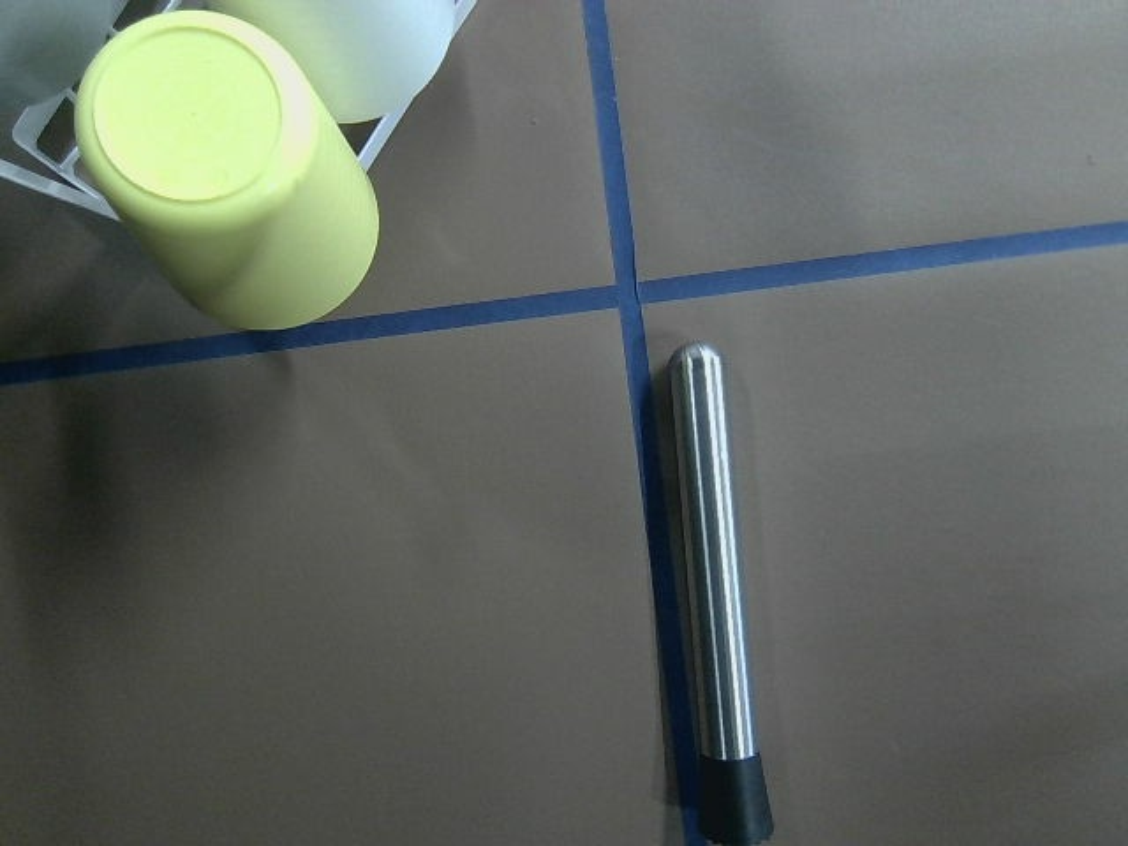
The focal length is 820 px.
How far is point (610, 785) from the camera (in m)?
0.36
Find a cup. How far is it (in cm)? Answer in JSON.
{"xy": [208, 141], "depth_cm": 19.8}
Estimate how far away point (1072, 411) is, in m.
0.35
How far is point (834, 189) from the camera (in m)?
0.35
